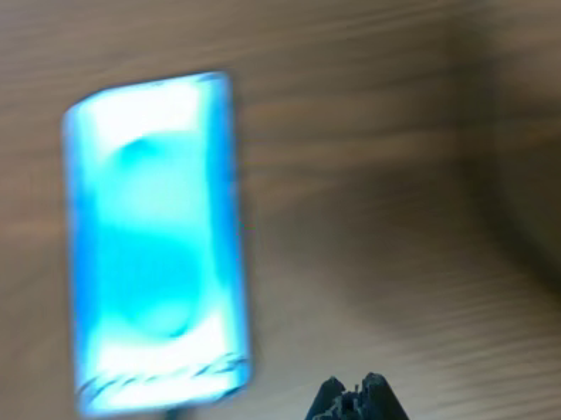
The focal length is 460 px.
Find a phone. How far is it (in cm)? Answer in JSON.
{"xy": [155, 247], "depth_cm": 22.1}
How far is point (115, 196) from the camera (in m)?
0.226
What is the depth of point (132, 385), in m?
0.212
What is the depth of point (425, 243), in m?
0.217
